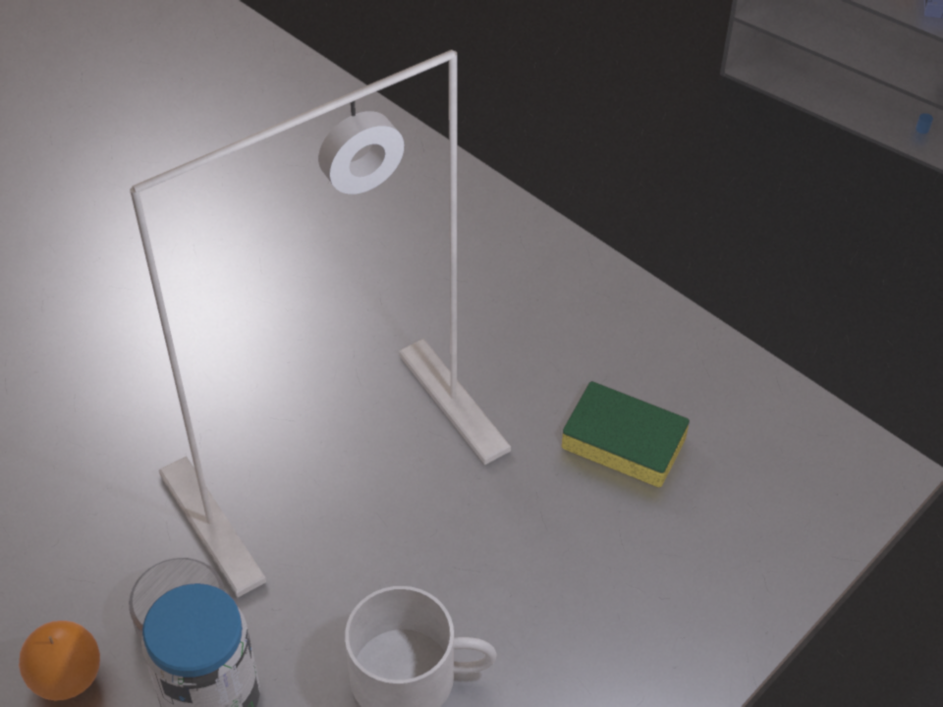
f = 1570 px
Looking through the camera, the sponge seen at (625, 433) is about 1.51 m away.
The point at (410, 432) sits 1.55 m from the camera.
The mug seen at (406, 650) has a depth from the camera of 1.40 m.
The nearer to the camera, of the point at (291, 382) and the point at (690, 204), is the point at (291, 382).
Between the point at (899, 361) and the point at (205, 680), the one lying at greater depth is the point at (899, 361).
